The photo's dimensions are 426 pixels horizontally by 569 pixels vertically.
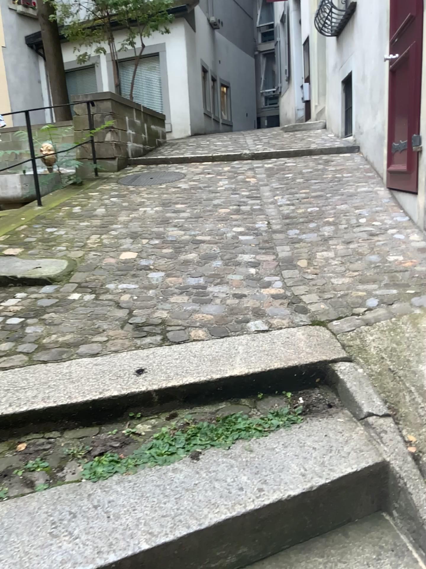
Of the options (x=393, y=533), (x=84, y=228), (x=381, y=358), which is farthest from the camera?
(x=84, y=228)

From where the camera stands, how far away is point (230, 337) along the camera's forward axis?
1965 millimetres

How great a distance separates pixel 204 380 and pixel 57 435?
0.52m

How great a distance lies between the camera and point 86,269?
2811 mm

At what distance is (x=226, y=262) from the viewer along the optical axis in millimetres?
2773

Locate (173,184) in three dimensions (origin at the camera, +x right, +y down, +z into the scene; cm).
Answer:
(-38, -91, 460)

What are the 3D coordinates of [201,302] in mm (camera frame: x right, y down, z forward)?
(-50, 118, 2309)

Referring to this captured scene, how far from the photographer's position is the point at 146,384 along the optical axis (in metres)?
1.65

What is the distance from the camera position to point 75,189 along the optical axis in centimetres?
474

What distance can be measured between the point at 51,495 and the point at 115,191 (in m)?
3.59

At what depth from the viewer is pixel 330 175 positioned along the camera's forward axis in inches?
177

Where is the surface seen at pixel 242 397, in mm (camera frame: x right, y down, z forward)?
(108, 432, 1705)

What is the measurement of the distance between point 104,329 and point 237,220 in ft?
5.54

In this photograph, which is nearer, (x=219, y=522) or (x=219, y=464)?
(x=219, y=522)

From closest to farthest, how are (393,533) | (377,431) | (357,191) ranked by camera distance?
(393,533)
(377,431)
(357,191)

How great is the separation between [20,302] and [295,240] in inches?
65.7

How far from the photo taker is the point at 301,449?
1.41 metres

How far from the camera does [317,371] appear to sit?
1.81 meters

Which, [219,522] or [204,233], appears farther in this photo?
[204,233]

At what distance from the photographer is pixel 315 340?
6.29ft

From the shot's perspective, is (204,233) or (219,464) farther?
(204,233)

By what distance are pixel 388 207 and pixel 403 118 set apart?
2.11 feet

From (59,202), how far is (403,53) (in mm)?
3000
